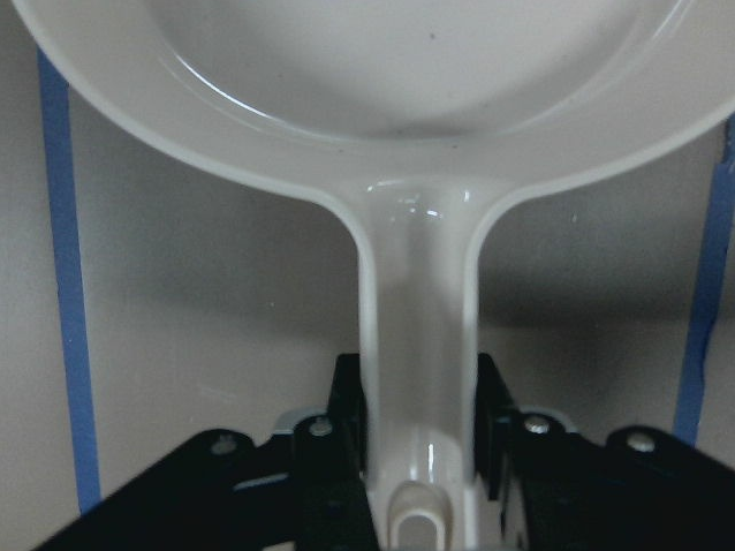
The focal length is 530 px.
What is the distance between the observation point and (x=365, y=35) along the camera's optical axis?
16.8 centimetres

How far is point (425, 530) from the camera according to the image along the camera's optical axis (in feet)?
0.458

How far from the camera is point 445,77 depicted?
6.76 inches

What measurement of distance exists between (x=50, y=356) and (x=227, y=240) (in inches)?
3.33

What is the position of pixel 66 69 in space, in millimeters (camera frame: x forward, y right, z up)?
(124, -70, 48)

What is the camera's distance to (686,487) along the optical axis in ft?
0.282

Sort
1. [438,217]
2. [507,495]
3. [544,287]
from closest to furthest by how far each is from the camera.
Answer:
[507,495] → [438,217] → [544,287]

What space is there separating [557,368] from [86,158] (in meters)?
0.195

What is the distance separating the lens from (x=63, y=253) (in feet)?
0.673

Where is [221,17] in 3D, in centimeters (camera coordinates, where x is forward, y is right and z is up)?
(16.5, -4.5, 8.0)

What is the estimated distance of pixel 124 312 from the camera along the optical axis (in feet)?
0.678

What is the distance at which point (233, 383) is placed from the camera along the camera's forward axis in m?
0.208

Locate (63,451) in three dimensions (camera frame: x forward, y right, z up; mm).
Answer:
(213, -121, -70)

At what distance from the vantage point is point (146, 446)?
212 millimetres

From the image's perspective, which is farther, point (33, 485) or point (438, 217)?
point (33, 485)

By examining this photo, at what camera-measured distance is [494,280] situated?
200 millimetres

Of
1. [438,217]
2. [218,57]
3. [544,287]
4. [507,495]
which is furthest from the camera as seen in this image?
[544,287]

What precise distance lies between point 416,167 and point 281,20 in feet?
0.217

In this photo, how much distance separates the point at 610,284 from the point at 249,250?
0.447 ft

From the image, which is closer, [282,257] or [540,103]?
[540,103]

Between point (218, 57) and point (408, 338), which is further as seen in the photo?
point (218, 57)

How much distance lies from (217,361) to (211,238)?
0.048 m
